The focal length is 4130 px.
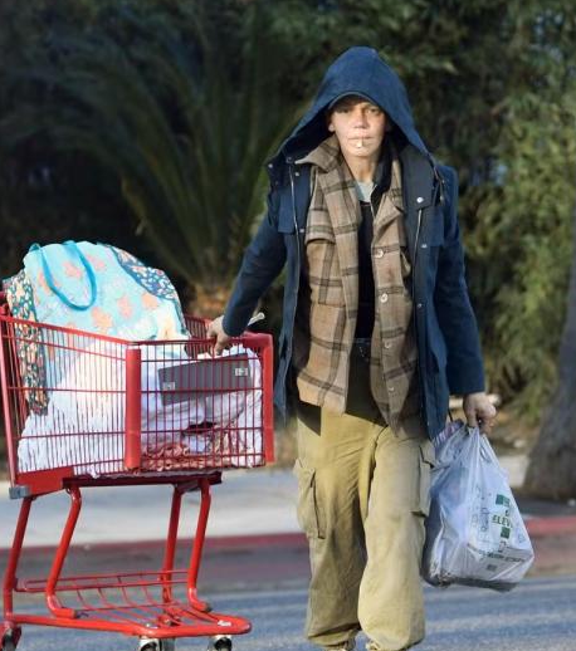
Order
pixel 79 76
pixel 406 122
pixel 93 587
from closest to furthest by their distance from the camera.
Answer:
pixel 406 122 < pixel 93 587 < pixel 79 76

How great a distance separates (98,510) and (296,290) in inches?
584

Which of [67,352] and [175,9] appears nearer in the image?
[67,352]

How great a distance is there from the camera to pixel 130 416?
522 inches

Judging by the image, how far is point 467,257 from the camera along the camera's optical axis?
37730 mm

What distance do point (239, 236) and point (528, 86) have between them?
15.5 ft

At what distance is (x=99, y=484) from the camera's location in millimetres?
14127

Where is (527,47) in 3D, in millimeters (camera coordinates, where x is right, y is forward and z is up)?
(2223, 38307, 2585)

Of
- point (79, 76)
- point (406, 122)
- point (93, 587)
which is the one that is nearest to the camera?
point (406, 122)

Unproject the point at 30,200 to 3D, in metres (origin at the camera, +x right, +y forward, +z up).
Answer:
(-2.37, 37.97, 1.15)

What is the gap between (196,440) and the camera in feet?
44.8

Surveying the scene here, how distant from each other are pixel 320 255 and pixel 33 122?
2322 centimetres

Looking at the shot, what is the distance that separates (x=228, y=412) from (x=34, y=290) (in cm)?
89

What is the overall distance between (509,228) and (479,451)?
24112 mm

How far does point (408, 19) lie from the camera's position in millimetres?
37898

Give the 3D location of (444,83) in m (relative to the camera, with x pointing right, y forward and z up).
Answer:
(1.48, 38.99, 2.29)

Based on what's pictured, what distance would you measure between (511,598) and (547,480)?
263 inches

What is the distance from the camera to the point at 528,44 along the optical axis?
3834 cm

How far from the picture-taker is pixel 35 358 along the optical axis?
14082 mm

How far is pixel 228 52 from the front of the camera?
123ft

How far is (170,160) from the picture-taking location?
115ft

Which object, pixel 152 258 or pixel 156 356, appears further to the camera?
pixel 152 258
